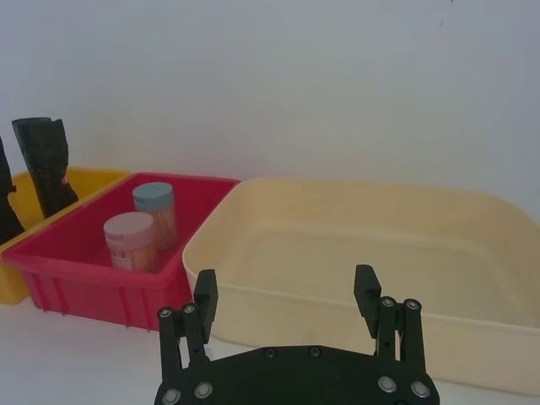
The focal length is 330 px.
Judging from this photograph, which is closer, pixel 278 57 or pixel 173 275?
pixel 173 275

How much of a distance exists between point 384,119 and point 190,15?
12.52 inches

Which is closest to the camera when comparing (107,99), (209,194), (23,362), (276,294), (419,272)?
(276,294)

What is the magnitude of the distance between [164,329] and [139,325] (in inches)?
8.66

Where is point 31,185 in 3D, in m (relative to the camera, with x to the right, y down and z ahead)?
(-0.382, -0.027, 0.528)

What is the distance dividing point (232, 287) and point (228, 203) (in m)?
0.18

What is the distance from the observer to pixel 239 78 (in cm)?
49.9

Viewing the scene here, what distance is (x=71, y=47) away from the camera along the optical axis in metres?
0.53

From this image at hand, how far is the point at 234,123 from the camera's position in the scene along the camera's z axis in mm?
528

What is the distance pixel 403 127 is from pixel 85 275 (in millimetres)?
440

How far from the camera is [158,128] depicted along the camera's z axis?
0.56 meters

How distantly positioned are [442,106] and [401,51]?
9.7 cm

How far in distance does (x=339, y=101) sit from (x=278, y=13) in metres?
0.15

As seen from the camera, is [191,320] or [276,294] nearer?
[191,320]

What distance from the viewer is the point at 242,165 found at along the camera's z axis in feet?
1.82

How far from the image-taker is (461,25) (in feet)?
1.38

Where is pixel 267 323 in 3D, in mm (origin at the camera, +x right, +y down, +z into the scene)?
(-3, 101, 275)

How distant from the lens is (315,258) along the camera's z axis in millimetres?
437

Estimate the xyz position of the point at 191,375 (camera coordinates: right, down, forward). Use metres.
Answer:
(-0.025, 0.055, 0.105)

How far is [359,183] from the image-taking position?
1.559ft

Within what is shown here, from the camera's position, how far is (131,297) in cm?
30.4

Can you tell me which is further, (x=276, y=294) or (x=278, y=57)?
(x=278, y=57)

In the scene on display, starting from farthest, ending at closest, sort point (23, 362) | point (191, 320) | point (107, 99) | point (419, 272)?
point (107, 99)
point (419, 272)
point (23, 362)
point (191, 320)
